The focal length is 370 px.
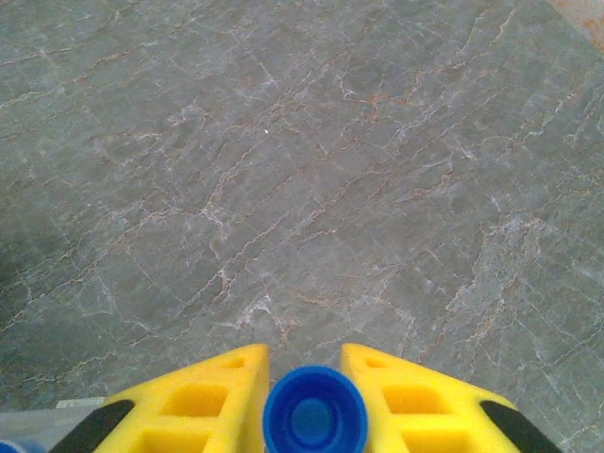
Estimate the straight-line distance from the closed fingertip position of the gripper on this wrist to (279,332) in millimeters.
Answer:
127

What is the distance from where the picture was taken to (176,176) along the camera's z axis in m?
0.254

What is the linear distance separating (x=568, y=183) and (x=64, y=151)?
36.1 centimetres

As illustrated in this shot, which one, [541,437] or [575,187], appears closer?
[541,437]

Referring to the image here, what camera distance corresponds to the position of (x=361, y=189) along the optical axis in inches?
10.06

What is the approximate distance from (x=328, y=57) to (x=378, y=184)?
122mm

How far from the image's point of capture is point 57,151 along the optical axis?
10.17 inches

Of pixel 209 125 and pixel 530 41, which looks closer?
pixel 209 125

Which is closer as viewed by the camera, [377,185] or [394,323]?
[394,323]

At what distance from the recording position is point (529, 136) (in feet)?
0.913

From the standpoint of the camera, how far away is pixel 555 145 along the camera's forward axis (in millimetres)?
276

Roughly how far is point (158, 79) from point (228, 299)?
0.184 meters

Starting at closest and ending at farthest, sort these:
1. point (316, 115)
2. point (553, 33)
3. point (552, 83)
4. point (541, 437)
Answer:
point (541, 437), point (316, 115), point (552, 83), point (553, 33)

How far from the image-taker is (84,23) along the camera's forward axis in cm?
30.7

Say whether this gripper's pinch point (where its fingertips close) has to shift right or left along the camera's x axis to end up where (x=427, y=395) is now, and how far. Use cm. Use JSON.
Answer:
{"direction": "right", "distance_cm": 2.3}

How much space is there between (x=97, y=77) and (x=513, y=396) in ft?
1.181

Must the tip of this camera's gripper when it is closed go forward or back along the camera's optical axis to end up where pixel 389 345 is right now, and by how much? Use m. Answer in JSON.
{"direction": "forward", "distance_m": 0.122}

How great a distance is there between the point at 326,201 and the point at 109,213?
14.4 centimetres

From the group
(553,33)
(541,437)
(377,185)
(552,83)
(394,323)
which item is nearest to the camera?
(541,437)

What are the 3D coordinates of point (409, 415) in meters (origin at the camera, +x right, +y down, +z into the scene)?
(0.017, 0.031, 0.060)

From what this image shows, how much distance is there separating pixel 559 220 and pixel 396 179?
0.114 metres

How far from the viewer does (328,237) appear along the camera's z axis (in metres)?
0.241

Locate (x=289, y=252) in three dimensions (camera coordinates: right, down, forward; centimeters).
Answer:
(-1.1, 1.8, 23.6)

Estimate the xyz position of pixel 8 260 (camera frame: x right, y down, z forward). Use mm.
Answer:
(-185, 23, 227)

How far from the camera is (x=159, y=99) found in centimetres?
27.9

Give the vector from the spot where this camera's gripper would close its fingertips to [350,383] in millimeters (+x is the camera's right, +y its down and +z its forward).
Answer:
(7, -8, -31)

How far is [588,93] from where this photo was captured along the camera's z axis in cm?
29.7
